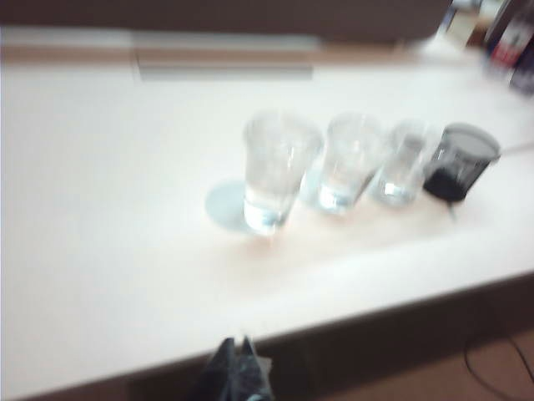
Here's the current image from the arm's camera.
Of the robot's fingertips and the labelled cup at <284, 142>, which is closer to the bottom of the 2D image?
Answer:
the robot's fingertips
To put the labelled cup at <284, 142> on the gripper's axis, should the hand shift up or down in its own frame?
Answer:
down
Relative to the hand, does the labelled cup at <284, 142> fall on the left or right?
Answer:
right
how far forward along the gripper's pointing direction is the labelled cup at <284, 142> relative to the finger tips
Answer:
~34.8 centimetres
